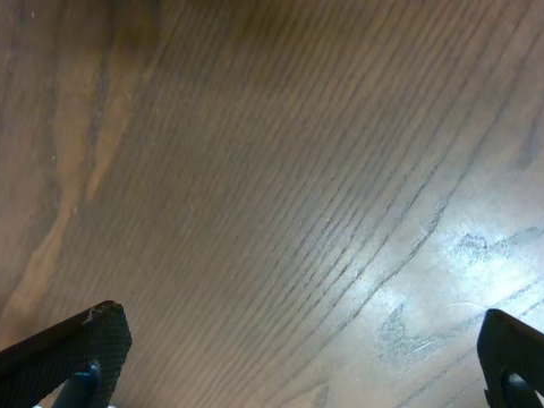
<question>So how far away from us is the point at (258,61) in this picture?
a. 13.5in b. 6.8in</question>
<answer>b</answer>
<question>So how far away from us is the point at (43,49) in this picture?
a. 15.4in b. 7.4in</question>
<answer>b</answer>
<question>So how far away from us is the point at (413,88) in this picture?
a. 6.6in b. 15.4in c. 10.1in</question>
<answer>a</answer>
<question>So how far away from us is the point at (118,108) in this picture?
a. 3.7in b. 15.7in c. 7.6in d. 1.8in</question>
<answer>c</answer>
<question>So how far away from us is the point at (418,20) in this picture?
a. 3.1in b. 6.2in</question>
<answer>b</answer>
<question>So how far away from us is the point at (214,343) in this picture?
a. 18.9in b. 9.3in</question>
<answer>b</answer>
